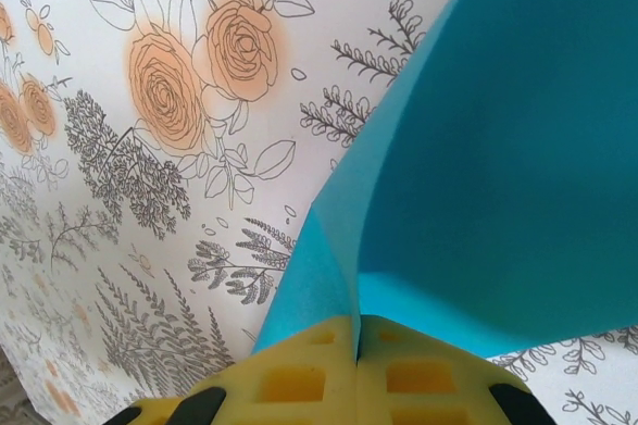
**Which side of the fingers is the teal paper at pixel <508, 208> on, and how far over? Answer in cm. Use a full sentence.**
To line the gripper up with the teal paper at pixel <508, 208>, it needs to move 3.0cm to the right.

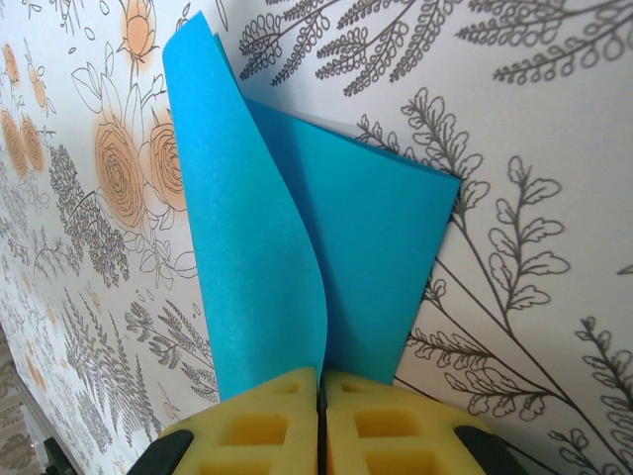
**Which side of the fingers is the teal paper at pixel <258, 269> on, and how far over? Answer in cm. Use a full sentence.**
To line the gripper up with the teal paper at pixel <258, 269>, it needs to move 1.5cm to the left.

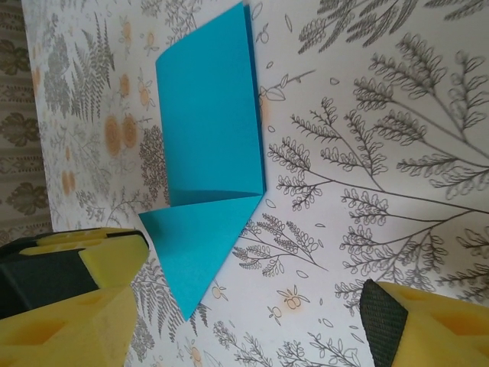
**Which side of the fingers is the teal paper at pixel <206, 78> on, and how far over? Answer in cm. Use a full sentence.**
To line the gripper up with the teal paper at pixel <206, 78>, it needs to move 2.3cm to the left.

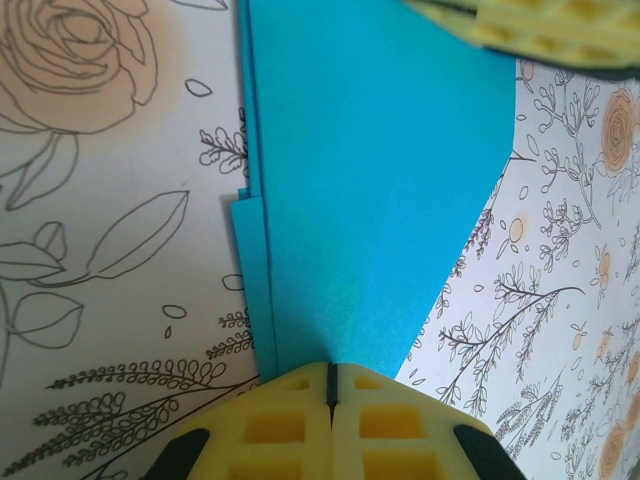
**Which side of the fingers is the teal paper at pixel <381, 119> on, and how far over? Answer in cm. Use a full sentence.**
To line the gripper up with the teal paper at pixel <381, 119>, it needs to move 1.2cm to the right.

